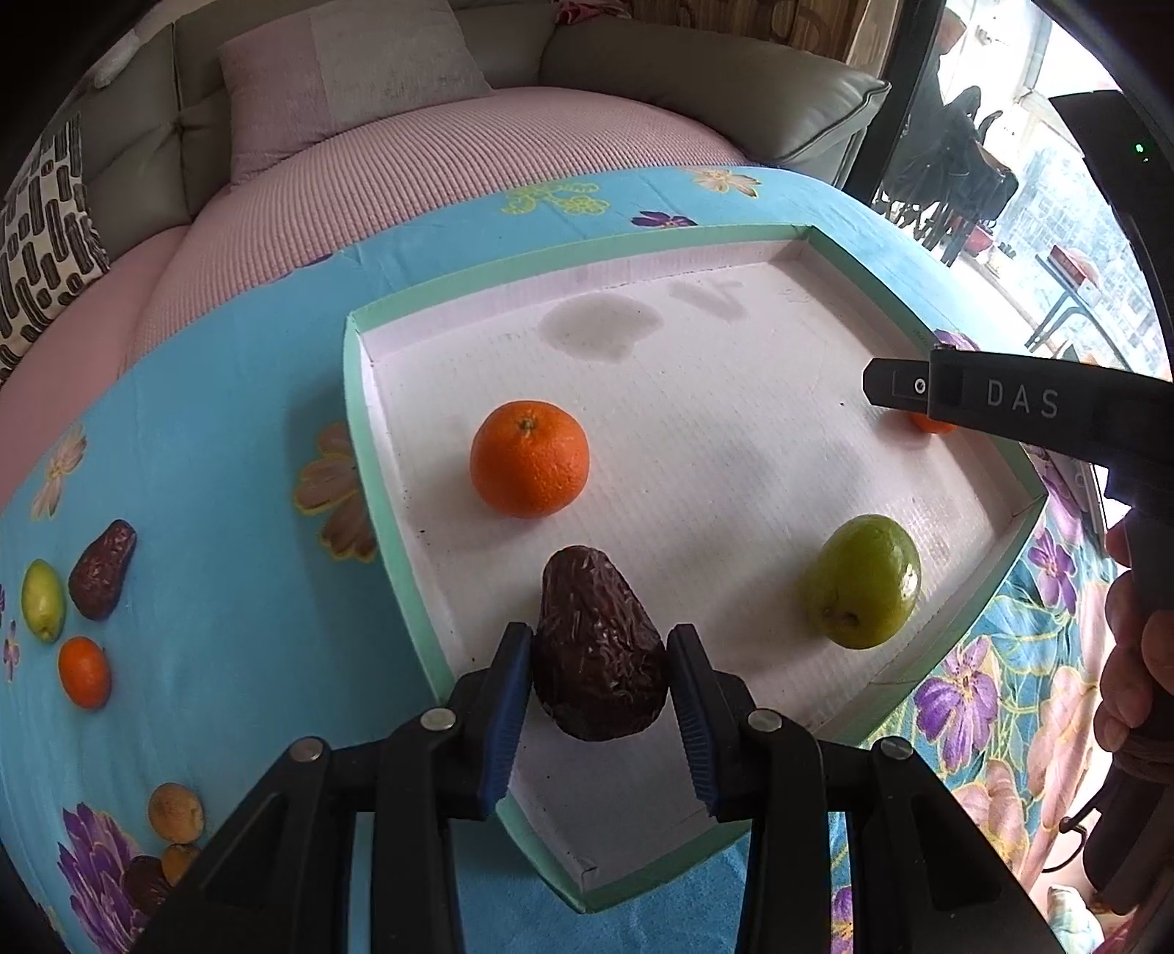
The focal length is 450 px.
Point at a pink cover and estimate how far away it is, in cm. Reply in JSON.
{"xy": [381, 173], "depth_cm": 29.5}
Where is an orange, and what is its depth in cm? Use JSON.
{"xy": [527, 459], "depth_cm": 13.1}
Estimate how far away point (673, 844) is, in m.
0.112
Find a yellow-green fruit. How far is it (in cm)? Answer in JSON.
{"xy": [862, 584], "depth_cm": 12.1}
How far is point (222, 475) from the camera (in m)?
0.158
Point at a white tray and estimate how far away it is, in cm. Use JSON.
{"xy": [706, 362], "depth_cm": 19.9}
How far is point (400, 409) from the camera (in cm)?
17.5
